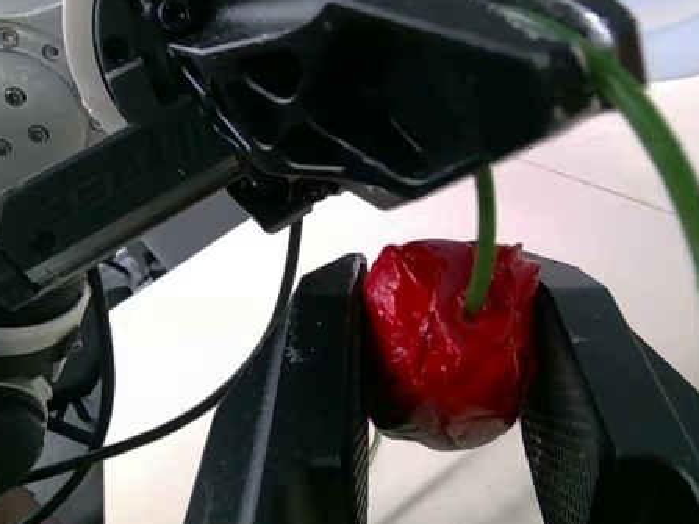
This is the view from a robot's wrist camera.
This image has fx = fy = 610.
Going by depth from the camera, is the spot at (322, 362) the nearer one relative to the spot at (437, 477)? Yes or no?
yes
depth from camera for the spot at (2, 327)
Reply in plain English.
It's about 222 millimeters away.
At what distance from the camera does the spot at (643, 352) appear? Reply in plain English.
That's 65 millimeters.
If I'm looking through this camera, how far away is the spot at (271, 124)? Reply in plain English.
Maybe 71 millimeters.
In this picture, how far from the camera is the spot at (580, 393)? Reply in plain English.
61 millimeters or so.
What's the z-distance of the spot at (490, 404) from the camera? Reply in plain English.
Approximately 71 millimeters.
